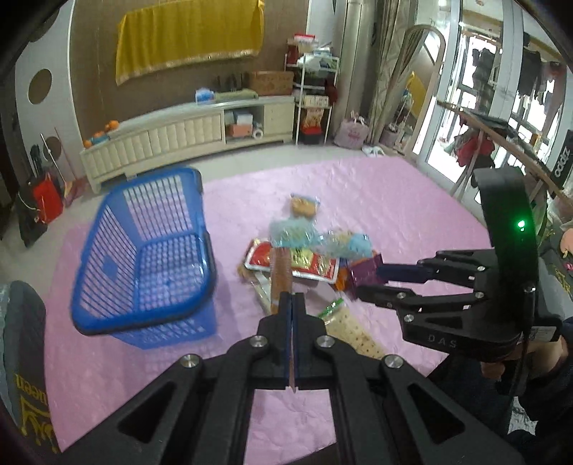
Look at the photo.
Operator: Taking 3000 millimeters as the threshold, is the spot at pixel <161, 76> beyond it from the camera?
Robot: No.
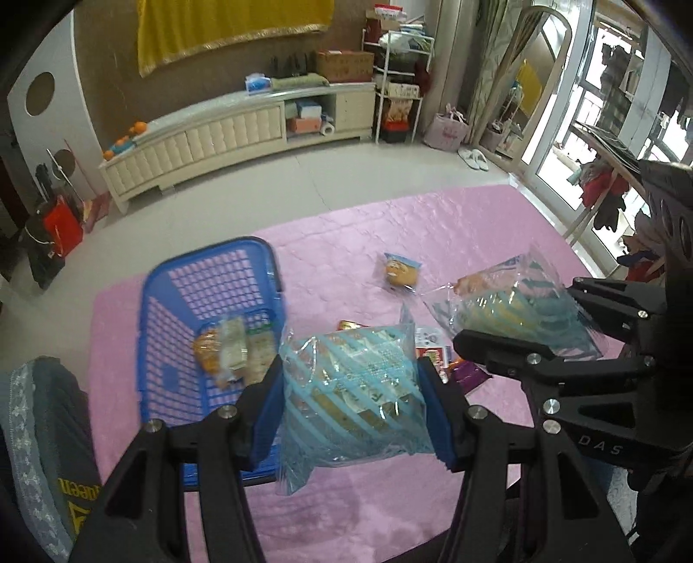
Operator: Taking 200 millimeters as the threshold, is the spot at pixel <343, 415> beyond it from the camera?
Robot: No.
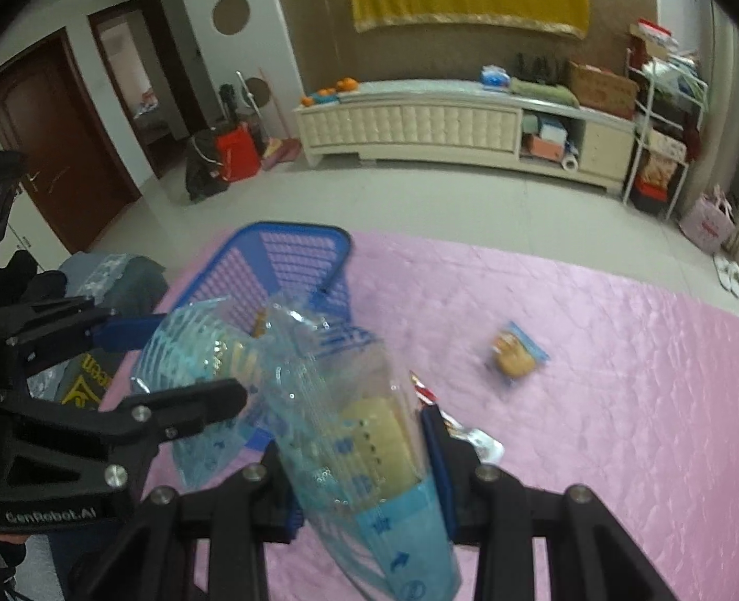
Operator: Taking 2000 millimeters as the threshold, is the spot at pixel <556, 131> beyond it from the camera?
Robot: No.
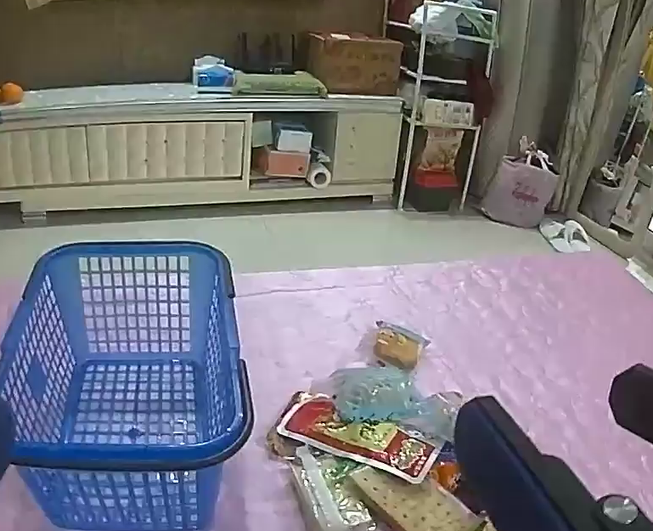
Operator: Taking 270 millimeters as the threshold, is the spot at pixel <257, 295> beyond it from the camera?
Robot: Yes.
